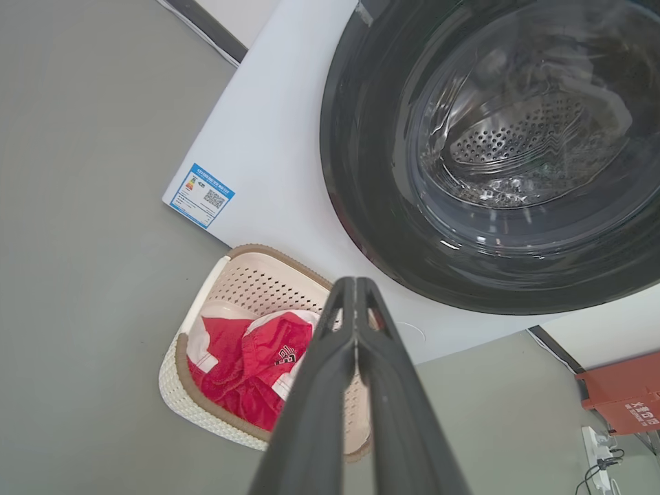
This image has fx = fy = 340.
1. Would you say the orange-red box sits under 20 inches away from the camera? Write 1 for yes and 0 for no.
0
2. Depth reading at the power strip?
41.7 inches.
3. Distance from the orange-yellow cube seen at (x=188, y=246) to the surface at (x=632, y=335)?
Not in this picture.
